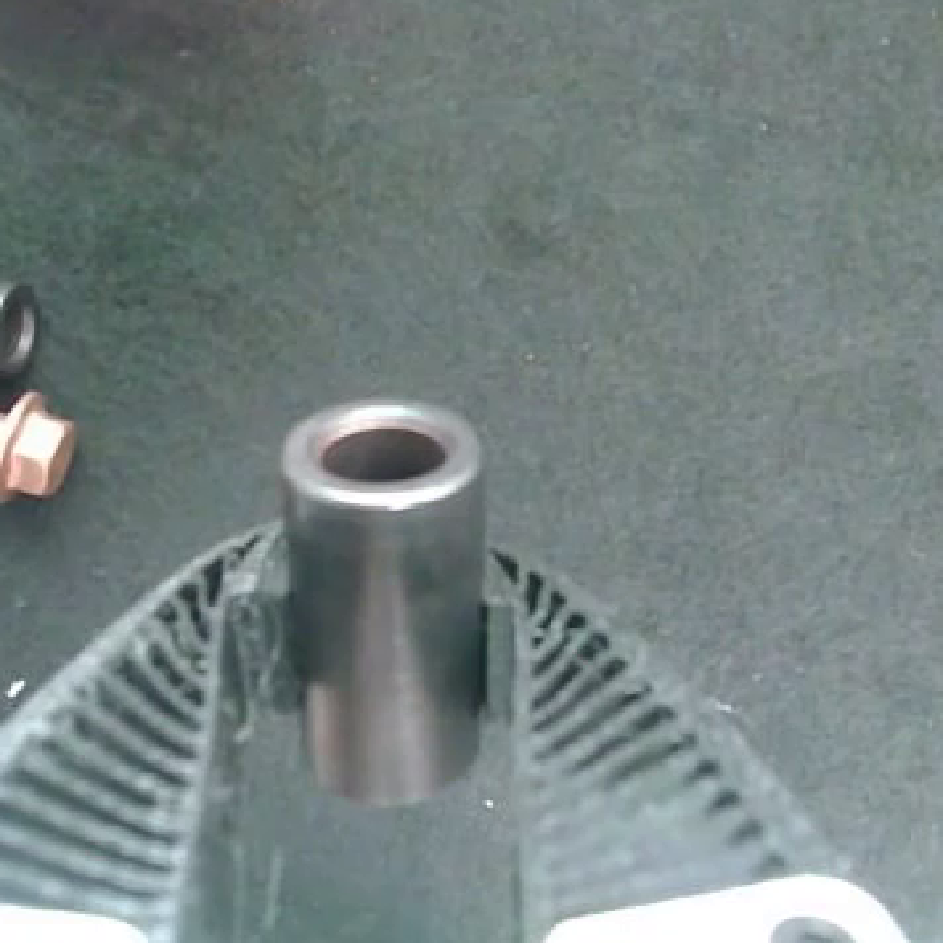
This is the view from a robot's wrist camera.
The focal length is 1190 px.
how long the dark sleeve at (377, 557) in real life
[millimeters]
42 millimeters.
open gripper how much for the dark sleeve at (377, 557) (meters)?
0.020 meters.
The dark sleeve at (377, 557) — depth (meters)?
0.114 meters.
